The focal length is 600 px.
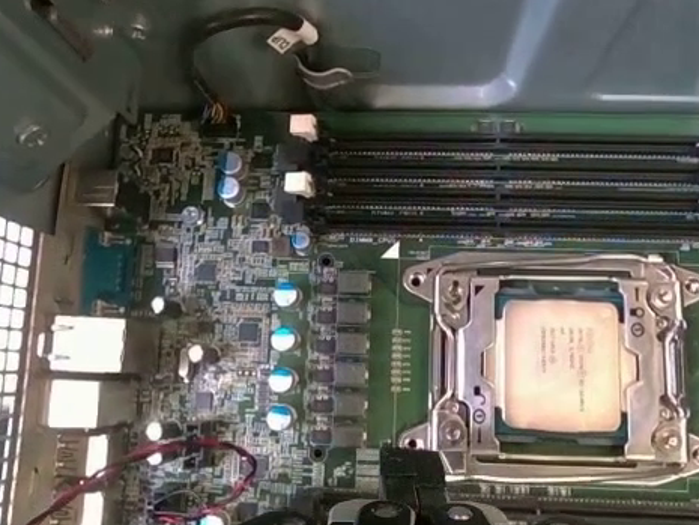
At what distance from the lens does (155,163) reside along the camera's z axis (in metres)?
0.223

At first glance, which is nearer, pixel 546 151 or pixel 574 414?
pixel 574 414

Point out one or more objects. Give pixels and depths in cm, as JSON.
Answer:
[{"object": "apparently closed cpu cover", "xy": [663, 358], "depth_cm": 18.9}]

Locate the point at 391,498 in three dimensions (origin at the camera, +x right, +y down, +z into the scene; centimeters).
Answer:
(1.0, 5.4, 13.3)

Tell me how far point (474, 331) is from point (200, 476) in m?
0.105

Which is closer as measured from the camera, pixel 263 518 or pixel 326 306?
pixel 263 518

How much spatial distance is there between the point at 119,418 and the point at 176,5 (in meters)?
0.128

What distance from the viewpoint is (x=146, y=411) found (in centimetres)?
20.5

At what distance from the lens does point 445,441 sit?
0.629ft

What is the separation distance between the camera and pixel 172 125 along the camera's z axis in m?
0.225

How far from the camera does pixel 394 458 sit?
0.502 ft

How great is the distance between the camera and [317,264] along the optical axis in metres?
0.210

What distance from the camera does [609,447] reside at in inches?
7.31

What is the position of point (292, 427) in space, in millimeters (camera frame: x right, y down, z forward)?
(-19, 56, 201)

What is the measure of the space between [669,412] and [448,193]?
103mm

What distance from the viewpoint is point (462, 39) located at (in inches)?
7.18

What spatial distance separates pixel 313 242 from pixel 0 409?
0.355 feet

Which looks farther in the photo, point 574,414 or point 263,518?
point 574,414
